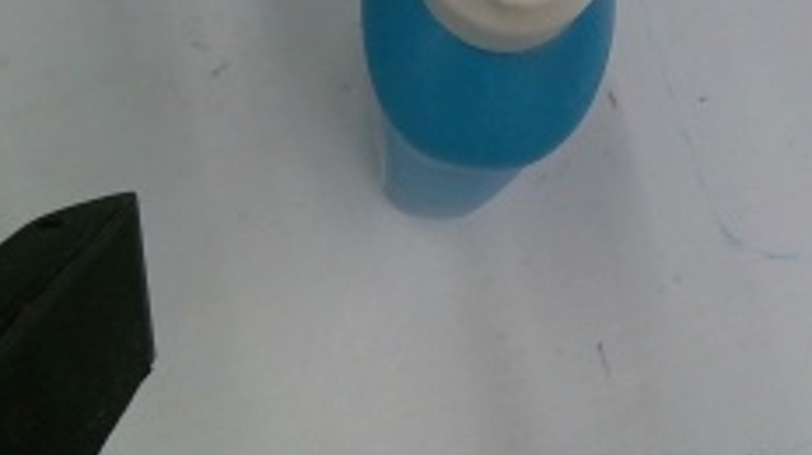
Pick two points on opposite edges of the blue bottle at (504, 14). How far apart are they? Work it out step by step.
Real span: about 4.8 cm
Edges: (365, 14), (610, 14)
Apparent span = 610 - 365 = 245 px
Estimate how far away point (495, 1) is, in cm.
11.5
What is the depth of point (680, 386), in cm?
30.6
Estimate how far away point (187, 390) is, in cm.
29.6
